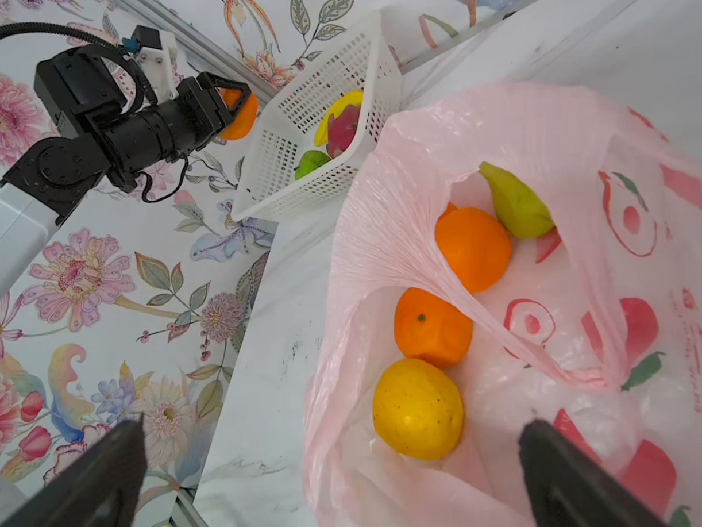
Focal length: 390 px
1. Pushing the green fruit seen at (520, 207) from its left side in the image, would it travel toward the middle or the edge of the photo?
the edge
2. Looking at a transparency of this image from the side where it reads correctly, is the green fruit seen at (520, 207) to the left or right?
right
